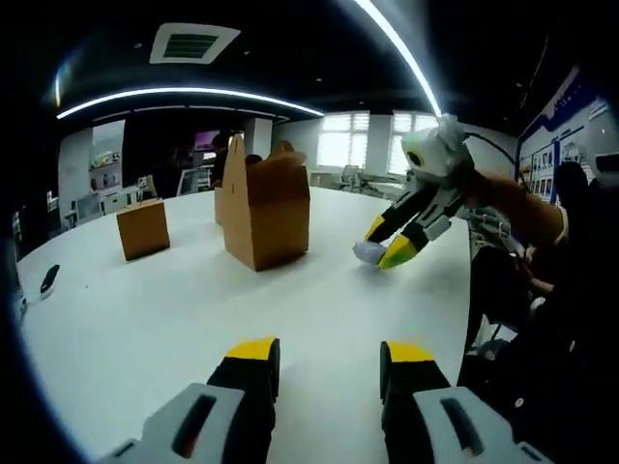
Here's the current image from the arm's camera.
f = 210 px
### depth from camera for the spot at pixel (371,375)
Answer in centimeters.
12.5

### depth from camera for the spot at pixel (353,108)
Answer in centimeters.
434.9

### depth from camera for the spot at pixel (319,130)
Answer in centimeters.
511.8

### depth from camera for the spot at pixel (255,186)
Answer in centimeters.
21.3

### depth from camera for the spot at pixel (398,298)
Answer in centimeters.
21.7

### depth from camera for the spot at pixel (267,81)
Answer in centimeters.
302.2

